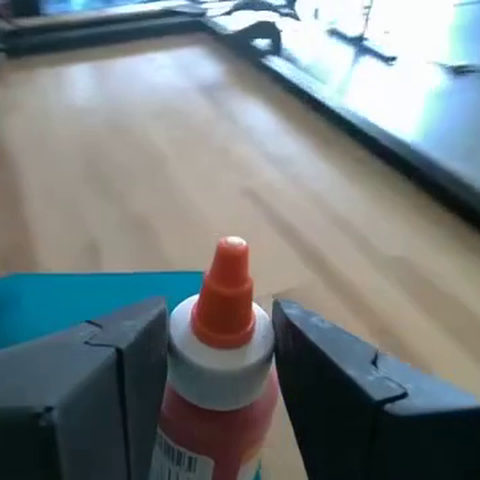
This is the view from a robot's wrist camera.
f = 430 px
Physically, the orange-red pointed cap is about 0.025 m in length.
The physical width of the orange-red pointed cap comes out to 0.012 m.
The orange-red pointed cap is at a depth of 0.101 m.
The red bottle @ (222, 391) and the orange-red pointed cap @ (222, 318) are 0.017 m apart.
